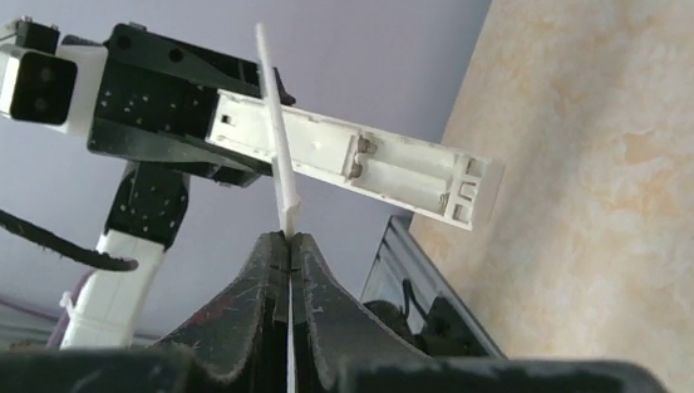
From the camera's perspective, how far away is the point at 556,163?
0.557 metres

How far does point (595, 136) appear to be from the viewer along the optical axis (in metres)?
0.513

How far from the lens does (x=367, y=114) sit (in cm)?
80.7

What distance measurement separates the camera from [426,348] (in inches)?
23.24

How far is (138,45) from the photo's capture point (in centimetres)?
30.1

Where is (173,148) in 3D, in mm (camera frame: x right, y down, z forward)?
(-99, -27, 300)

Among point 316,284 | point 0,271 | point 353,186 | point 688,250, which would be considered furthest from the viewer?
point 0,271

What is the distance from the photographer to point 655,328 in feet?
1.398

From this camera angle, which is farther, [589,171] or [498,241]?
[498,241]

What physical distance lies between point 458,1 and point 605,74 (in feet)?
1.037

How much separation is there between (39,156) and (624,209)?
701 millimetres

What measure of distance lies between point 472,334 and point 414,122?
338 millimetres

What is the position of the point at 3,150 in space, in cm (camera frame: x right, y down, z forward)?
(-46.9, -6.3, 69.8)

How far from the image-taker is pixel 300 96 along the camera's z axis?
0.771 m

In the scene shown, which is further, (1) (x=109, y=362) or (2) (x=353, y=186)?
(2) (x=353, y=186)

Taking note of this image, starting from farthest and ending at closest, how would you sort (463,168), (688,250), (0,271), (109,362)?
1. (0,271)
2. (688,250)
3. (463,168)
4. (109,362)

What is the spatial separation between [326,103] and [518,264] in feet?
1.167

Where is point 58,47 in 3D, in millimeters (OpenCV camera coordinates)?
(-179, -93, 318)

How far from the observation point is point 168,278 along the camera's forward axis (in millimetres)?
832

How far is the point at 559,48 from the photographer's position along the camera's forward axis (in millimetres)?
581

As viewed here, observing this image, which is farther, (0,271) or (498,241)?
(0,271)

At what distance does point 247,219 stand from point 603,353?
51.8cm

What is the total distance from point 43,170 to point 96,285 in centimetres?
36.0
